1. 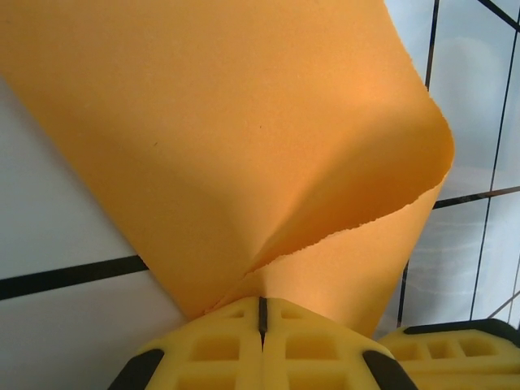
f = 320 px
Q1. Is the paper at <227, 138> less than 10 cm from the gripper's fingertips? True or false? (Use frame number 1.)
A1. true

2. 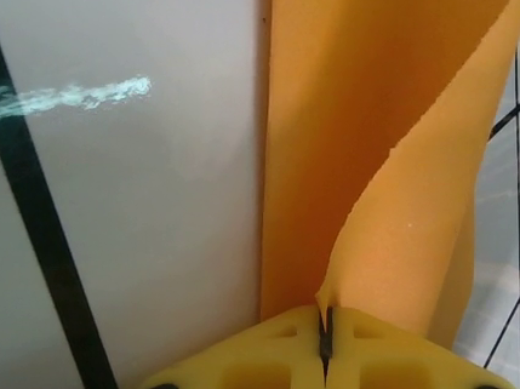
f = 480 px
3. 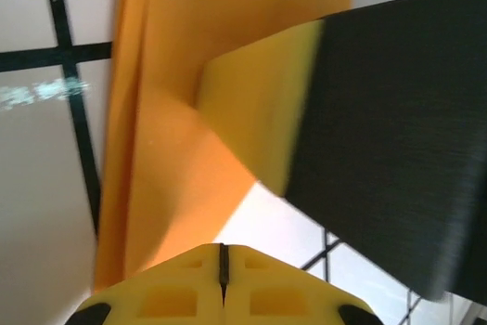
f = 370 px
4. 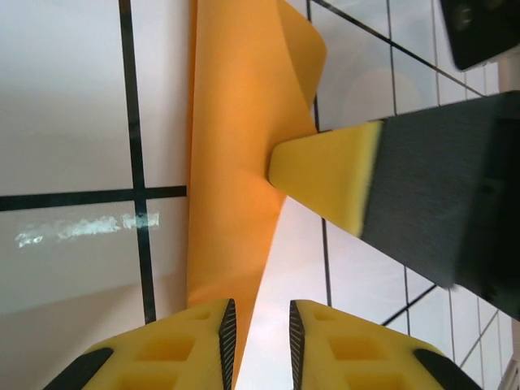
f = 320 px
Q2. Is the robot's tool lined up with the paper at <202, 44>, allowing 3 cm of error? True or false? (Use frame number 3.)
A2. false

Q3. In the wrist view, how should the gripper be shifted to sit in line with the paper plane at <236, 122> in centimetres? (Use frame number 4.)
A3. left 1.0 cm, then up 4.3 cm

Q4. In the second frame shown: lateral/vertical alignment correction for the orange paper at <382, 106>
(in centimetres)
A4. right 1.4 cm, then up 3.0 cm

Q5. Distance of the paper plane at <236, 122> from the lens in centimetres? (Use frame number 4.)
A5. 12.4 cm

